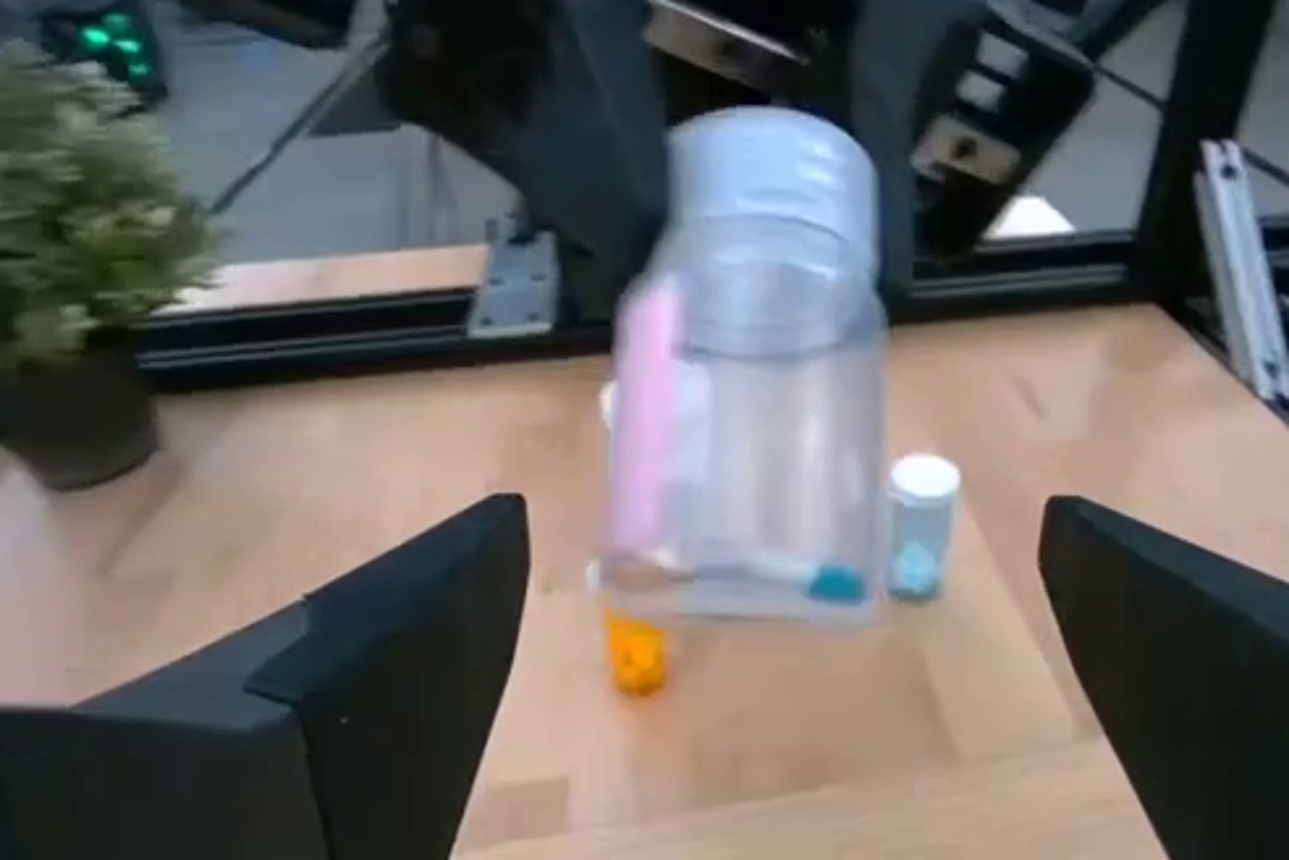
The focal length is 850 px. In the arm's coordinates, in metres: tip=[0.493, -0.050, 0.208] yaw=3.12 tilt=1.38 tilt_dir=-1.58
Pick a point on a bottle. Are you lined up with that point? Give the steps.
Bottle: at (750, 488)
Where the gripper would land if lowered vertically: (779, 543)
Gap right in the picture ≈ -0.004 m
Gap up in the picture ≈ -0.010 m, after correcting for the viewing angle (in raw pixels, the point is above the landing spot)
Picture right, in the arm's axes = (cos(yaw), sin(yaw)) = (cos(3.12), sin(3.12)) = (-1.000, 0.022)
Picture up, in the arm's axes = (-sin(yaw), cos(yaw)) = (-0.022, -1.000)
Move = gap right × picture right + gap up × picture up = -0.004 × (-1.000, 0.022) + (-0.010) × (-0.022, -1.000) = (0.004, 0.010) m
Target = tip + move = (0.493, -0.050) + (0.004, 0.010) = (0.497, -0.040) m
Length of the move = √(0.004² + 0.010²) = 0.011 m
Lined up (within 0.02 m)? 0.011 < 0.02, so yes
